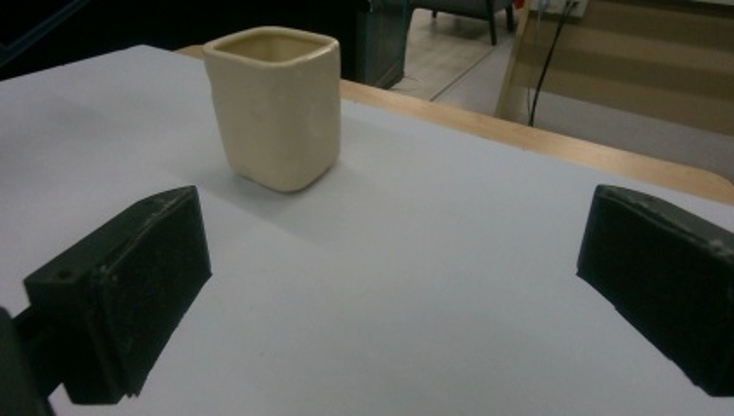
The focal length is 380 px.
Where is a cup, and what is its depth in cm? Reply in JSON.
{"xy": [270, 65], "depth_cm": 24.2}
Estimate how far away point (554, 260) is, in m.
0.26
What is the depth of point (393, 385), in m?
0.19
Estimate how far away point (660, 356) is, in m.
0.21
